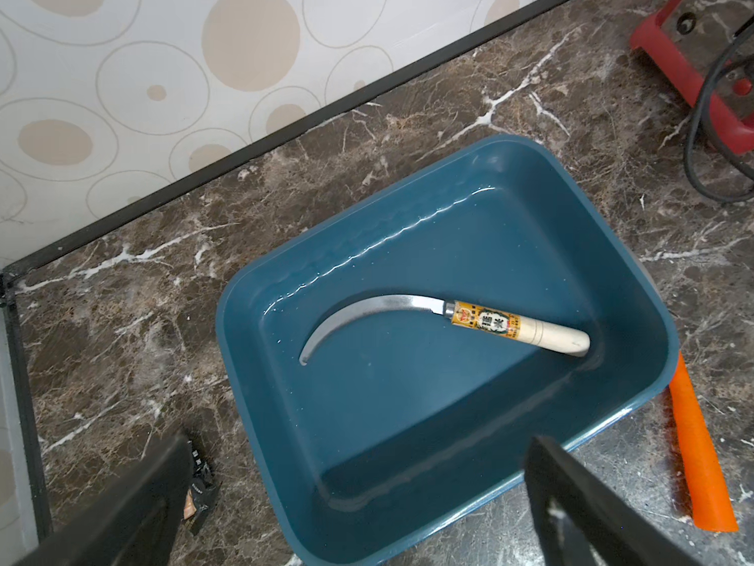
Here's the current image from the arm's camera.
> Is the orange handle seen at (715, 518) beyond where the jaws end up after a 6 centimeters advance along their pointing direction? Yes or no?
Yes.
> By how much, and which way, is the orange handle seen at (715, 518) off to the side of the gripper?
29.9 centimeters right, more or less.
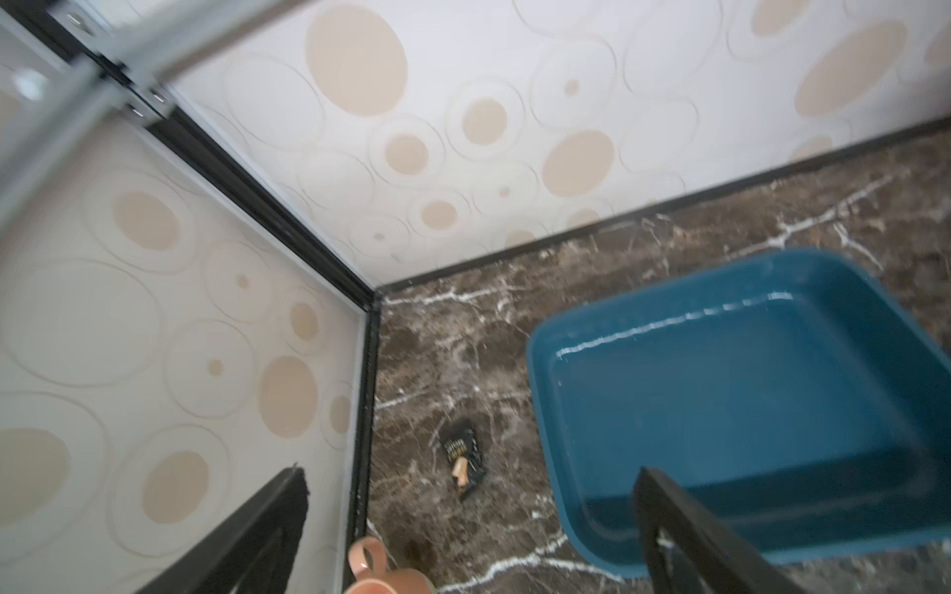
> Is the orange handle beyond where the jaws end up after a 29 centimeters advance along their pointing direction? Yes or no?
No.
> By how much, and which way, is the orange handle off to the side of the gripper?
11.1 centimeters left, more or less.
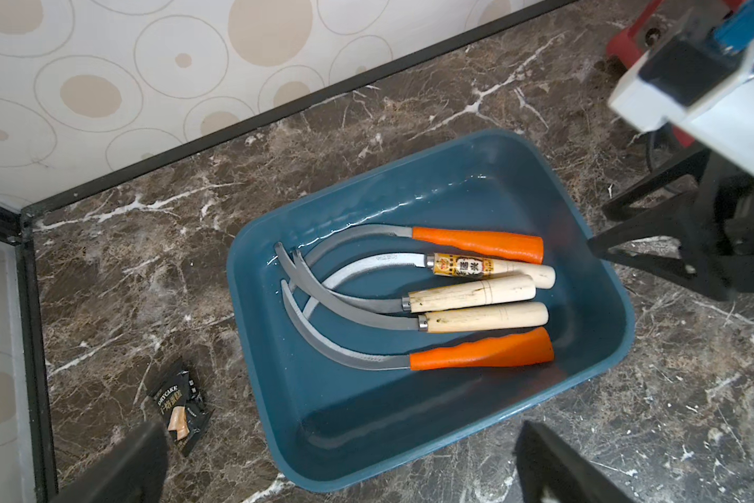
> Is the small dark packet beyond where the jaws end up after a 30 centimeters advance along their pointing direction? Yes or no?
No.
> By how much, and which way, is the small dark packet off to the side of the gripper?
17.6 centimeters left, more or less.
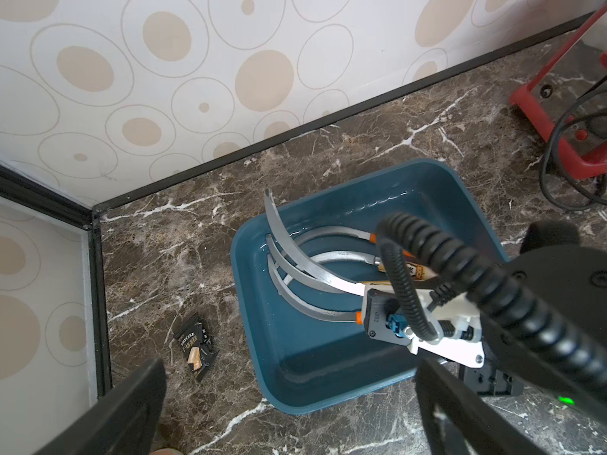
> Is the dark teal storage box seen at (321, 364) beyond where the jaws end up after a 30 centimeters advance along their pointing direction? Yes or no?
No.
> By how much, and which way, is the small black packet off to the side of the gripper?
14.6 centimeters left, more or less.
